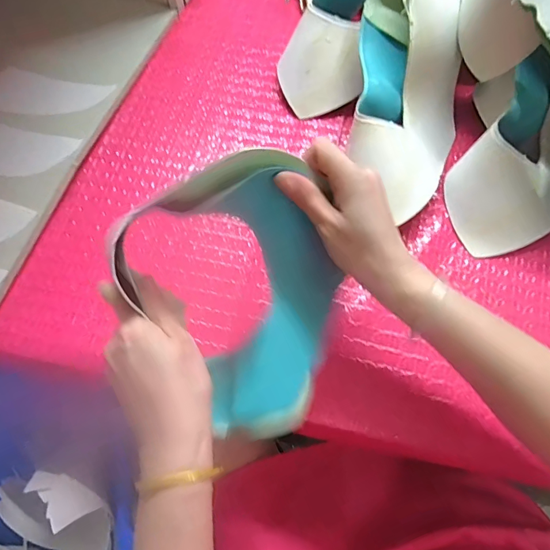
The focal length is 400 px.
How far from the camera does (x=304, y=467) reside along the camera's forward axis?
1.498 feet

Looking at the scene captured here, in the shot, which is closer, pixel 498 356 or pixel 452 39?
pixel 498 356

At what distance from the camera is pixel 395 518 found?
0.435 meters

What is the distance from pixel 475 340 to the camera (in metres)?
0.267

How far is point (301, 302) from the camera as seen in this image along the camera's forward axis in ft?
1.009

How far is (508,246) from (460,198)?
68 millimetres

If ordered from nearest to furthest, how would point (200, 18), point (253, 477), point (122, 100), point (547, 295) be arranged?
point (547, 295) → point (253, 477) → point (122, 100) → point (200, 18)

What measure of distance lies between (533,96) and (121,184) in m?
0.435

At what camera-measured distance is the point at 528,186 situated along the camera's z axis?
0.403 metres

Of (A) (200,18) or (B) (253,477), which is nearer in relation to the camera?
(B) (253,477)

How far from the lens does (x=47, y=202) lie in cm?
42.5

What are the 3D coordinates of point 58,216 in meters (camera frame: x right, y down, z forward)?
(-0.228, -0.060, 0.432)

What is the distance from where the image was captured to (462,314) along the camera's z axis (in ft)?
0.893

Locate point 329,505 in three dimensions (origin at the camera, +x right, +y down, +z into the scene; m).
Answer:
(0.063, 0.267, 0.439)

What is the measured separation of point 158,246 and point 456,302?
28.7 centimetres

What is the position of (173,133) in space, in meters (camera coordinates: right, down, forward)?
(-0.117, -0.161, 0.483)

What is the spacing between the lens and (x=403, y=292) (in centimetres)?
27.5

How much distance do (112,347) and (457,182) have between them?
0.358m

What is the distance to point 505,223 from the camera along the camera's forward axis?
1.321 feet

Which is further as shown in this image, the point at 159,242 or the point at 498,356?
the point at 159,242

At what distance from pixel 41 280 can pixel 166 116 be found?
236 millimetres

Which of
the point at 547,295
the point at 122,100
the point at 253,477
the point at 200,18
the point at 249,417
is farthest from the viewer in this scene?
the point at 200,18

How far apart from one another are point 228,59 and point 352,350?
1.317 feet
